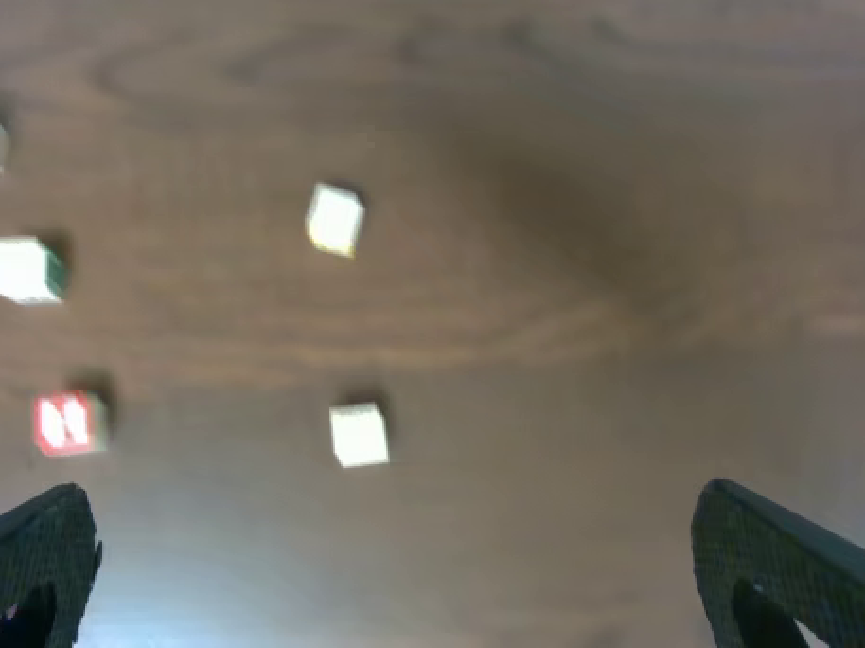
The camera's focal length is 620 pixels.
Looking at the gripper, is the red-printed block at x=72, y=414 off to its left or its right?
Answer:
left
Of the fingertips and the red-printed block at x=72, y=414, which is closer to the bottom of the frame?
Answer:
the fingertips
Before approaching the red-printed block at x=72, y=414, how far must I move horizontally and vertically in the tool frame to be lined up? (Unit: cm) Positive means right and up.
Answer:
(-19.4, -14.8)
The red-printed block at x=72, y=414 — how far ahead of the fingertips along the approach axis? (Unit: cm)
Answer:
24.3
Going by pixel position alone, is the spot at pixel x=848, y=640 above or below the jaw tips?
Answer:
below
